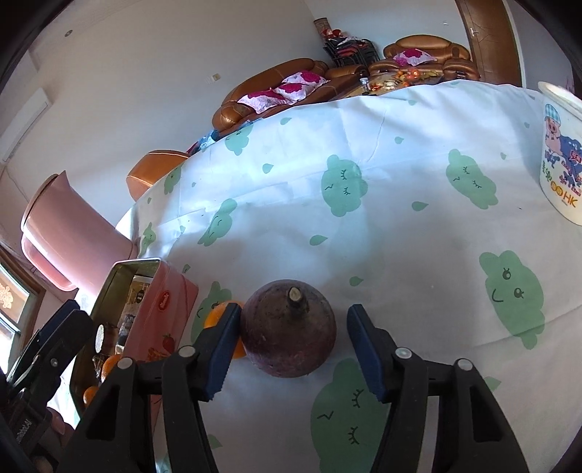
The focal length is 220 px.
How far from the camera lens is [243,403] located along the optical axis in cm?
11.4

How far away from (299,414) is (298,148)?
9.07 inches

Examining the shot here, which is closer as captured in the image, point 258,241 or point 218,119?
point 258,241

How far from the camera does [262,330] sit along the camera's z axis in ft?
0.311

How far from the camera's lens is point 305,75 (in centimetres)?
217.4

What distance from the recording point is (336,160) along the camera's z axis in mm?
205

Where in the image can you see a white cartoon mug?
(560, 152)

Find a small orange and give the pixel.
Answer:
(214,314)

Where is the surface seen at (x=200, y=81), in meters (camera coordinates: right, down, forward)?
(-1.074, -1.963, 1.869)

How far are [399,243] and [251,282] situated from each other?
0.377 feet

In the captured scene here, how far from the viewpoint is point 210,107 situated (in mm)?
2087

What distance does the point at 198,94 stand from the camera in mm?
1926

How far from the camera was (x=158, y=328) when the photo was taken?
15.2 cm

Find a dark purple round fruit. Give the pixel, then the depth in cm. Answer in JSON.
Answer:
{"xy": [287, 327], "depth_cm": 9.2}

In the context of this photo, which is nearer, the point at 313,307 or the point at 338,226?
the point at 313,307

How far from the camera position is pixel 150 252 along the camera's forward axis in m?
0.294

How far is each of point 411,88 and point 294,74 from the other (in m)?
2.894

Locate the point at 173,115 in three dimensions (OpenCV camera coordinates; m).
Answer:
(-1.308, -1.469, 1.841)

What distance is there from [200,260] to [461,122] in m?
0.303

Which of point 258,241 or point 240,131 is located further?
point 240,131
